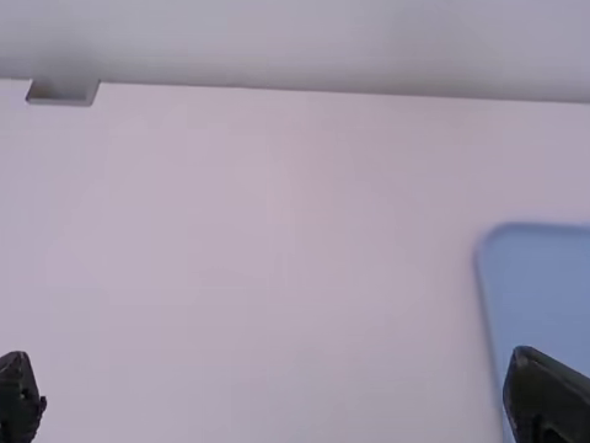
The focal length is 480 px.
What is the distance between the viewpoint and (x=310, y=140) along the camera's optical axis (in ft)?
1.377

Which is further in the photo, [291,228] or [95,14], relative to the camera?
[95,14]

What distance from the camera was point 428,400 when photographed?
0.314 meters

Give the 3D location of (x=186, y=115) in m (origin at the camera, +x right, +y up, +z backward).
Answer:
(-0.099, 0.096, -0.428)

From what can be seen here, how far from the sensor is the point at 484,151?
423 millimetres

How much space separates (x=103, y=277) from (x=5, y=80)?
24.5cm

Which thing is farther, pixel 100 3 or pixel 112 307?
pixel 100 3

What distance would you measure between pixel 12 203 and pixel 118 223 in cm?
9.0

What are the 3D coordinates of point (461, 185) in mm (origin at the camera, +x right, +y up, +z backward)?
(137, 30, -404)

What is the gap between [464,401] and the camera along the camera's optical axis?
0.315m

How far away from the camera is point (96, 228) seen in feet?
1.196

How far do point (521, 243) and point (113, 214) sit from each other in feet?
1.034

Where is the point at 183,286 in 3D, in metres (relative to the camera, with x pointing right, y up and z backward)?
(-0.080, -0.046, -0.344)

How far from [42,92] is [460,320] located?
1.373 feet

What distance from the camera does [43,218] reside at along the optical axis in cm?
36.6

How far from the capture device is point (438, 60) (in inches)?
17.74

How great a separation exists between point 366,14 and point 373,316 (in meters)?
0.254

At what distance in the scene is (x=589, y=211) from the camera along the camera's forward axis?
0.397 metres

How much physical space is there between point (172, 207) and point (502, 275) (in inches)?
9.97

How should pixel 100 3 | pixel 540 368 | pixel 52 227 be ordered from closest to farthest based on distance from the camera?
pixel 540 368 < pixel 52 227 < pixel 100 3

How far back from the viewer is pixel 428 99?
45.5cm

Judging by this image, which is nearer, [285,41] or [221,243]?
[221,243]

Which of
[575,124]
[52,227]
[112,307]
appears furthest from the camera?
[575,124]
